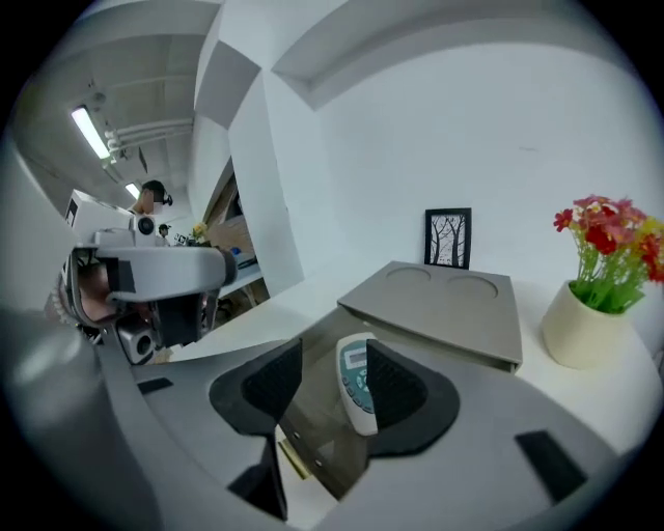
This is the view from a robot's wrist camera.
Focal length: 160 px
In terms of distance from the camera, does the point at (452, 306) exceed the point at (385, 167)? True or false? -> false
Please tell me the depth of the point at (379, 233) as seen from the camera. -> That's 48.2 centimetres.
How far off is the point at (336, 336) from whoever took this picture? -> I'd estimate 23.0 centimetres.
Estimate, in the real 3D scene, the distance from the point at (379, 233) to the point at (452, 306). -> Roughly 34.3 centimetres.
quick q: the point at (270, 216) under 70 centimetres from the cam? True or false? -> true
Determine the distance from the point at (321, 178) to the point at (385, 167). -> Somewhere around 21.9 centimetres.
